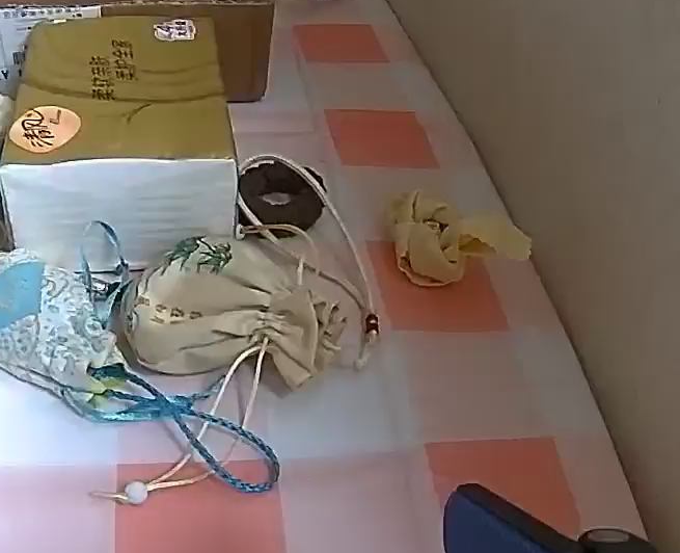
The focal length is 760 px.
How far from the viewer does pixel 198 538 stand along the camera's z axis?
23.8 cm

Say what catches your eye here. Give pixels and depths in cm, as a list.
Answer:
- yellow crumpled cloth (443, 234): 33.4 cm
- patterned blue pouch (38, 322): 26.5 cm
- beige drawstring bag (236, 317): 27.8 cm
- tissue pack (121, 135): 29.5 cm
- open cardboard box (70, 10): 36.7 cm

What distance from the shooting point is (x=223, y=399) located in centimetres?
28.2

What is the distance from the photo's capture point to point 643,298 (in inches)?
11.43

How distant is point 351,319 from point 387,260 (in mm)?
42

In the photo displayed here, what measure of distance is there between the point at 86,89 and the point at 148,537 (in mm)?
191

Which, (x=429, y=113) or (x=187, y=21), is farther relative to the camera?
(x=429, y=113)

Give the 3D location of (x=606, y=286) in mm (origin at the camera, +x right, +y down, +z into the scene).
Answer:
(114, 3, 316)

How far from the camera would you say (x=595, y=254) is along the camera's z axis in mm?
323

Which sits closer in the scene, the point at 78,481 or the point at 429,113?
the point at 78,481

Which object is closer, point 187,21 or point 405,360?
point 405,360

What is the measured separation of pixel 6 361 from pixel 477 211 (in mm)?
237

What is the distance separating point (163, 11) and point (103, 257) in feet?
0.470

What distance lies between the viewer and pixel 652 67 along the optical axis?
0.278 m

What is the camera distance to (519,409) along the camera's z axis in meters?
0.299

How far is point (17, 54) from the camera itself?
0.377 meters

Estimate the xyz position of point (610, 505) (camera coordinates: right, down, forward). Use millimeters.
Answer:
(105, 84, 272)

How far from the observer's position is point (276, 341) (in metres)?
0.277
